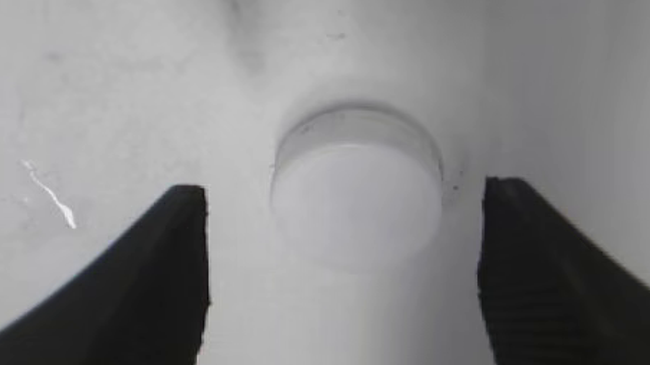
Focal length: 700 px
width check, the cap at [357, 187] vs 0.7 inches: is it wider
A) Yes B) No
A) Yes
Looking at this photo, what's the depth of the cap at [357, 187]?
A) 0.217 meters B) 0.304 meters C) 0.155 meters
C) 0.155 meters
